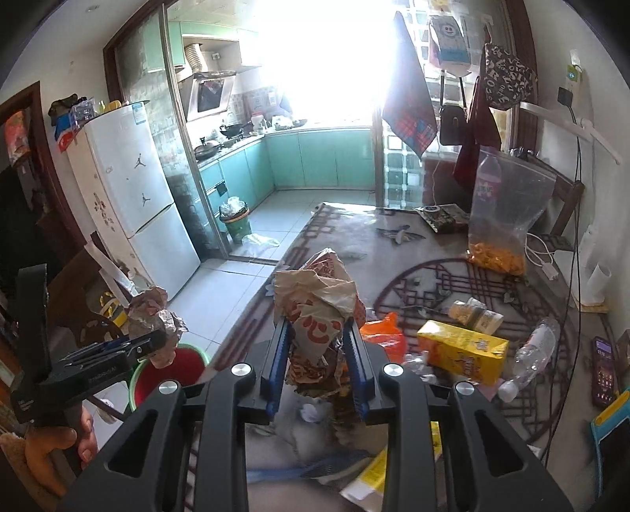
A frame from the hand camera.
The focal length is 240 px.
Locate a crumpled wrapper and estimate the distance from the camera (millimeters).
(x=319, y=315), 116 mm
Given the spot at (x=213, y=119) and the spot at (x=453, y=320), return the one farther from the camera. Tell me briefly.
The spot at (x=213, y=119), by depth.
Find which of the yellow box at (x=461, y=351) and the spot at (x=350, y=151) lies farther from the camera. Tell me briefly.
The spot at (x=350, y=151) lies farther out.
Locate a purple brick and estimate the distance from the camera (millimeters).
This image doesn't seem to have a purple brick in it.
